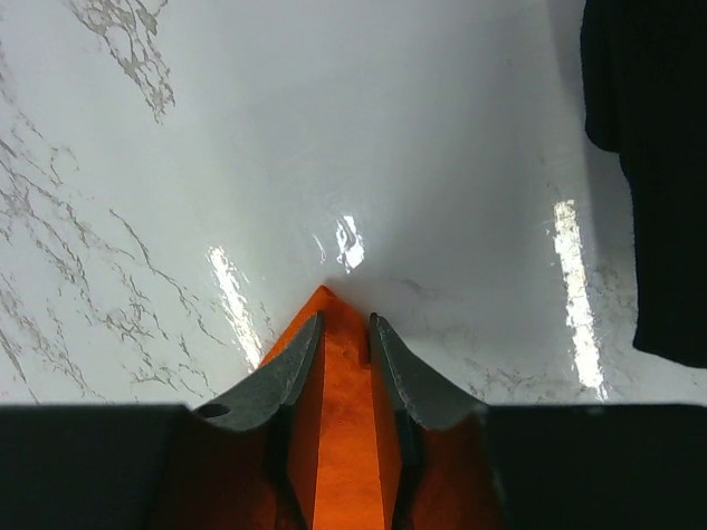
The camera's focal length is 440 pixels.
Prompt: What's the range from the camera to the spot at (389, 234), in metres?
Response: ~0.141 metres.

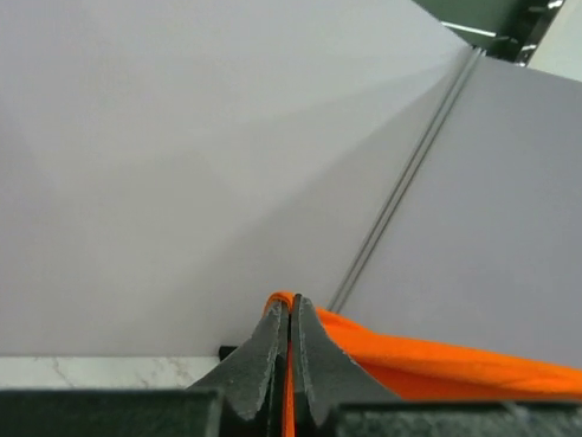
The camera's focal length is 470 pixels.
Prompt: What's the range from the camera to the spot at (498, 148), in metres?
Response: ~1.008 metres.

